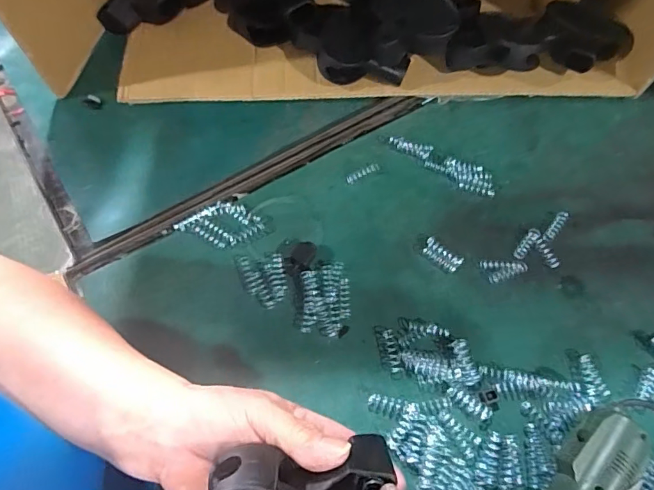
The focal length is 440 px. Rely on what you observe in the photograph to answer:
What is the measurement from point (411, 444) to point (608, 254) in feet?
0.98

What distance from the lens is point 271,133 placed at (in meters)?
0.51

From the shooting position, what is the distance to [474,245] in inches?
18.38

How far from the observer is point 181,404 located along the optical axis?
27.0 centimetres

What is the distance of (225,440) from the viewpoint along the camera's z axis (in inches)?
9.91

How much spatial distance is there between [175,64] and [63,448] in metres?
0.44

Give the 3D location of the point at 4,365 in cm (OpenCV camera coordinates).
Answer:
(-20.7, 7.8, 28.5)

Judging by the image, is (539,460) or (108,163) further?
(108,163)

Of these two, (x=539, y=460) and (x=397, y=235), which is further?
(x=397, y=235)

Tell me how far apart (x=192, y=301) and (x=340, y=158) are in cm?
22.5

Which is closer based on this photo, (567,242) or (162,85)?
(567,242)

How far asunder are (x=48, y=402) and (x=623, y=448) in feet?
1.32

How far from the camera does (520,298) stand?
17.40 inches

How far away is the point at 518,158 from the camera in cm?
52.1

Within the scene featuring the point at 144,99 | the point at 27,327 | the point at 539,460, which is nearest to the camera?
the point at 27,327

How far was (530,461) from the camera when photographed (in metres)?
0.37

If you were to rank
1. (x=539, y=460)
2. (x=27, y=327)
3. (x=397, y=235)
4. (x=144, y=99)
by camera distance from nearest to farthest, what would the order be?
(x=27, y=327), (x=539, y=460), (x=397, y=235), (x=144, y=99)

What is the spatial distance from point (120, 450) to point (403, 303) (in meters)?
0.27

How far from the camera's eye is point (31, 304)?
11.89 inches

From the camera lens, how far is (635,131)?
1.813 ft

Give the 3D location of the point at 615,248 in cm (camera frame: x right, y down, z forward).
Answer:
(31.1, 0.4, 47.7)

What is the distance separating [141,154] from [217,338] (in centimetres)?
22.9

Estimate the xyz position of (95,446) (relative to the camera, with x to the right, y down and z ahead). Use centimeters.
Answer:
(-14.2, 12.4, 27.3)
